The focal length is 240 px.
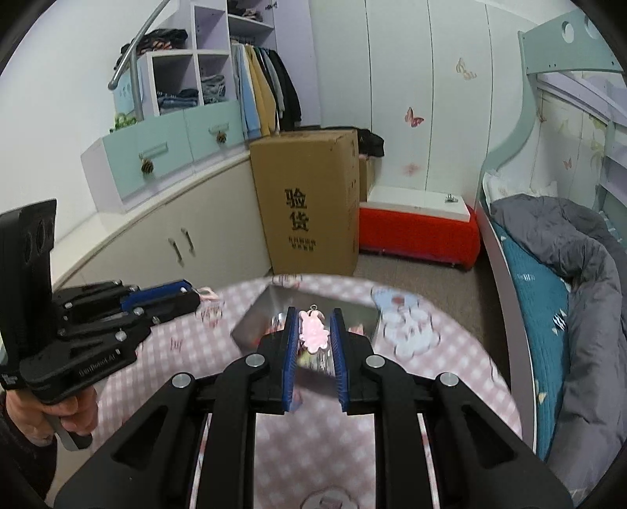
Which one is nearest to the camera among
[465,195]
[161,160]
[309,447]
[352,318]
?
[309,447]

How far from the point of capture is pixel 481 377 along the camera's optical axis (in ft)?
0.71

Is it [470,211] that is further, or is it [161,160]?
[470,211]

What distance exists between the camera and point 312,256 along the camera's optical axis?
1.26 meters

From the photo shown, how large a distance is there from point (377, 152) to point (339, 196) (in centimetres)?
54.4

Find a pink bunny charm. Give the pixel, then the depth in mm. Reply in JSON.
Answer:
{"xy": [314, 333], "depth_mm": 122}

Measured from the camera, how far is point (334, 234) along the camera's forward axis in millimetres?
1145

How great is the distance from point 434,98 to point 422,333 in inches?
58.05

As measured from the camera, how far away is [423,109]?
3.900 ft

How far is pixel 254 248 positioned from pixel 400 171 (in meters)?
1.07

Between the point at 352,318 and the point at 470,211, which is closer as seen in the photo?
the point at 352,318

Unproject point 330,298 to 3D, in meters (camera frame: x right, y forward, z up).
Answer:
(0.020, 0.275, -0.050)

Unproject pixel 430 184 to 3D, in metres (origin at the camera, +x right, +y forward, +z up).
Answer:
(0.791, 1.455, 0.480)

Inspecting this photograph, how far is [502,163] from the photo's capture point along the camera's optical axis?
111.8 cm

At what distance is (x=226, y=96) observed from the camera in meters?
1.00

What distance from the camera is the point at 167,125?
707 mm

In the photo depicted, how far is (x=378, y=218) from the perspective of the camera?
1.36m

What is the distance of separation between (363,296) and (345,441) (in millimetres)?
216
